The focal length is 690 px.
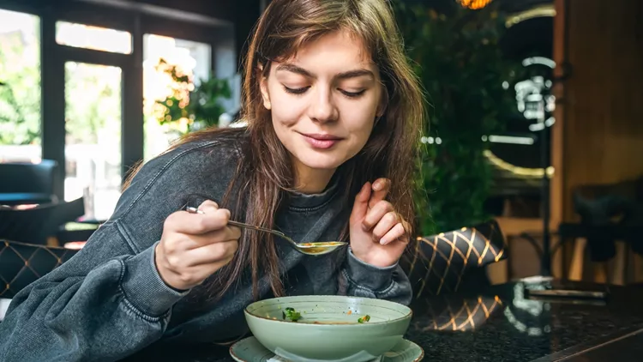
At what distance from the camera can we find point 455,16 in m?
3.15

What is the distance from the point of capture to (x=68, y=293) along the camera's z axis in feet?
2.80

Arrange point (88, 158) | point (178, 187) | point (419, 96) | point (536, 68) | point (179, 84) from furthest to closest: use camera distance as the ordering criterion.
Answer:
point (88, 158) > point (179, 84) > point (536, 68) > point (419, 96) > point (178, 187)

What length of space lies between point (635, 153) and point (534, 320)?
12.9 feet

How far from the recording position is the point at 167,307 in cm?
84

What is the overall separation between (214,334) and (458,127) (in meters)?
2.18

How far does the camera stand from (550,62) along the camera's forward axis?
483 cm

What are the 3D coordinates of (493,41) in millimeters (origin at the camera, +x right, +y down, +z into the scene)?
(780, -632, 3150)

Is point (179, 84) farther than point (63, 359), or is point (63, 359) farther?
point (179, 84)

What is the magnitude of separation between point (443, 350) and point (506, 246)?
2.55 feet

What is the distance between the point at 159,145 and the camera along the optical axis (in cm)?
715

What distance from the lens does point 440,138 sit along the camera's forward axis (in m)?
3.06

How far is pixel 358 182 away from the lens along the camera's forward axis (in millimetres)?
1244

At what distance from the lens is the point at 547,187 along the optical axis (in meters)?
3.83

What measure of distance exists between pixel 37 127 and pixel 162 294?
19.3 feet

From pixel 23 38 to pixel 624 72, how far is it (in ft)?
15.8

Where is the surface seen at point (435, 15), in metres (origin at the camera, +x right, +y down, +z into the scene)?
(0.53, -0.77, 3.22)

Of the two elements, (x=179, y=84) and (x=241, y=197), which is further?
(x=179, y=84)

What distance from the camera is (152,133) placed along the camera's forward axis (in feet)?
23.2

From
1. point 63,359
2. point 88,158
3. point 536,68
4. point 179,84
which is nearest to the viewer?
point 63,359

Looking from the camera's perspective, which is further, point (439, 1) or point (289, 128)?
point (439, 1)

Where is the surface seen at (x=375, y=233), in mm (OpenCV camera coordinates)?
(85, 82, 1080)

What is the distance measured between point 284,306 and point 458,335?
0.29 metres
